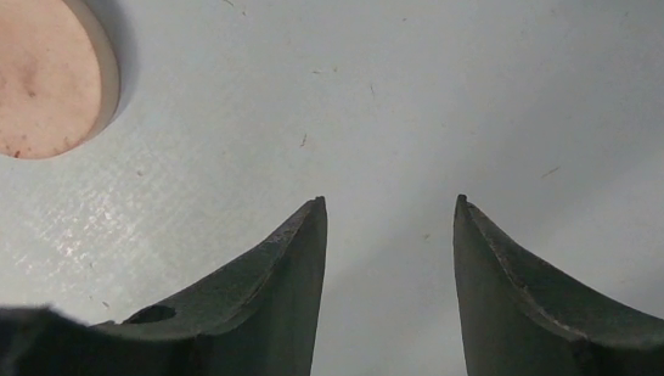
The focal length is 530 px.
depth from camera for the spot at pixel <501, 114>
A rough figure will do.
About 0.23 metres.

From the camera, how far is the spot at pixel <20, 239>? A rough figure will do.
About 0.31 metres.

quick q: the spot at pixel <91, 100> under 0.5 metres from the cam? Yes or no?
Yes.

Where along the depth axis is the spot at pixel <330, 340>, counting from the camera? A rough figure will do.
About 0.29 metres.

